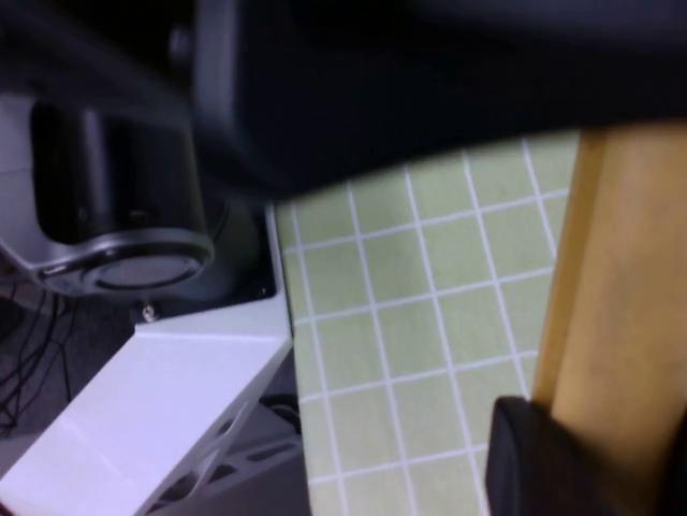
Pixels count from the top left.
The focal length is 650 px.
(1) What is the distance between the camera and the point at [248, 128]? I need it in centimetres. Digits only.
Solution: 7.2
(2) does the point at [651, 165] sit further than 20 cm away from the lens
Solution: no
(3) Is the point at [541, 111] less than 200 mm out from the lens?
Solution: yes
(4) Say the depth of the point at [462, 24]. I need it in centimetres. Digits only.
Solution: 7.2
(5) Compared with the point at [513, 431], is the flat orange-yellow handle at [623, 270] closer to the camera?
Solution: yes
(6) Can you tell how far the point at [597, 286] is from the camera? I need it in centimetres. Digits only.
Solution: 8.2
